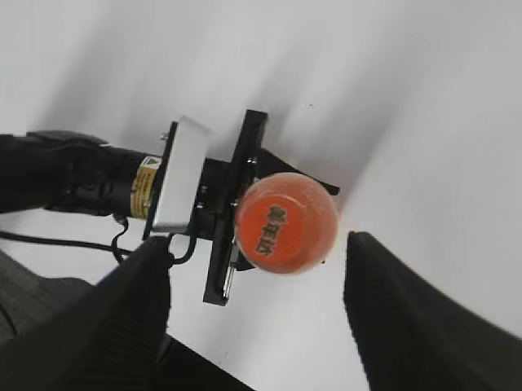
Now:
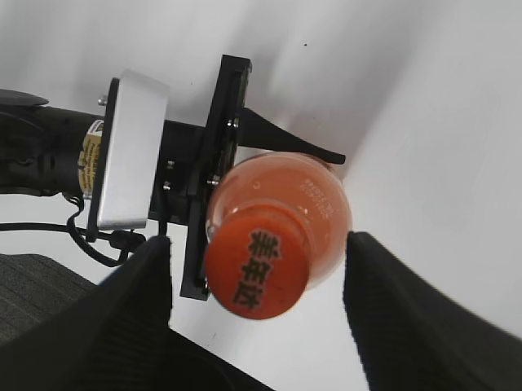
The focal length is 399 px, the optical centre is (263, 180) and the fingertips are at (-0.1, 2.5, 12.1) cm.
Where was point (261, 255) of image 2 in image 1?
[274, 220]
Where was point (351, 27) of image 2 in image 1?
[349, 89]
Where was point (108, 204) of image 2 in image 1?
[163, 210]
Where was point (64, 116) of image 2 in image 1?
[123, 153]
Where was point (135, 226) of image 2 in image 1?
[179, 228]
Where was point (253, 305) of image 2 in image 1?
[267, 253]
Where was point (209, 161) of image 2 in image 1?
[232, 189]
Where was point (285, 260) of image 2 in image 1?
[290, 223]
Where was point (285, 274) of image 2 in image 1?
[289, 233]
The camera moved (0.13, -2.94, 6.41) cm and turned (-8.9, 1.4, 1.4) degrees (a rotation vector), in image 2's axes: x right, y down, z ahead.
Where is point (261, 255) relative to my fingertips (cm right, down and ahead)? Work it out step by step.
Match in image 1: (274, 220)
Lens distortion: small
Without the rotation = (274, 220) rotated by (8.9, -1.4, -1.4) degrees = (264, 158)
Disparity in y = 158 - 255 = -97 px
Pixels from centre = 158 - 180 = -22 px
Depth = (focal length × move down - pixels from centre × move ahead) / disparity = (399 × (-2.94) - (-22) × 6.41) / (-97) = (-1173.06 - (-141.02)) / (-97) = -1032.04 / (-97) = 10.6 cm
Right of the camera = (x - centre x) × depth / focal length = (261 - 263) × 10.6 / 399 = -0.1 cm
Down from the camera = (y - centre y) × depth / focal length = (255 - 180) × 10.6 / 399 = 2.0 cm
From the fingertips = (right, down, depth) - fingertips = (-0.1, 2.0, 10.6) - (-0.1, 2.5, 12.1) = (0.0, -0.5, -1.5) cm
Is that point where the fingertips would close? maybe
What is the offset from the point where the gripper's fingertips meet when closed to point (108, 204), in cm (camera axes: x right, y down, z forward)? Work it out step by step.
Match in image 1: (163, 210)
Lens distortion: small
Without the rotation = (163, 210) rotated by (8.9, -1.4, -1.4) degrees = (153, 150)
Disparity in y = 150 - 204 = -54 px
Pixels from centre = 150 - 180 = -30 px
Depth = (focal length × move down - pixels from centre × move ahead) / disparity = (399 × (-2.94) - (-30) × 6.41) / (-54) = (-1173.06 - (-192.3)) / (-54) = -980.76 / (-54) = 18.2 cm
Right of the camera = (x - centre x) × depth / focal length = (108 - 263) × 18.2 / 399 = -7.1 cm
Down from the camera = (y - centre y) × depth / focal length = (204 - 180) × 18.2 / 399 = 1.1 cm
From the fingertips = (right, down, depth) - fingertips = (-7.1, 1.1, 18.2) - (-0.1, 2.5, 12.1) = (-7.0, -1.4, 6.1) cm
Is that point where the fingertips would close? no
